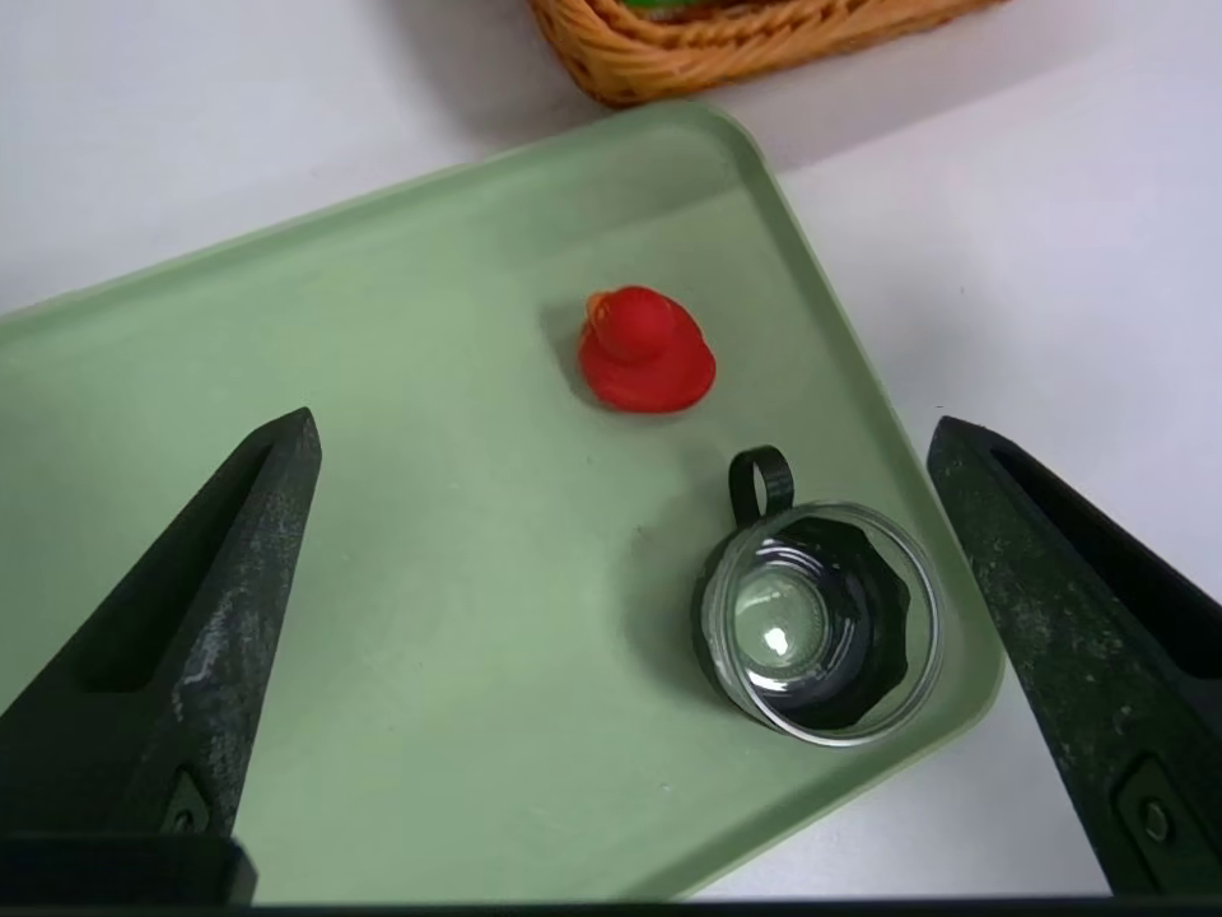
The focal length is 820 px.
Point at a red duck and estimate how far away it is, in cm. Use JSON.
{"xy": [648, 349], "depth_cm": 27.9}
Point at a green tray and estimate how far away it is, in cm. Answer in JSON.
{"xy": [438, 817], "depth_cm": 27.2}
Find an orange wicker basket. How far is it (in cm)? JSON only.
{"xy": [718, 50], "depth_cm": 25.5}
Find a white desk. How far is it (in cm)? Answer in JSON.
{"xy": [1124, 254], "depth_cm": 36.7}
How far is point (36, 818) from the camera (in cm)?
6.2
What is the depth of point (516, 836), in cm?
27.4
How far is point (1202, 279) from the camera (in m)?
0.37
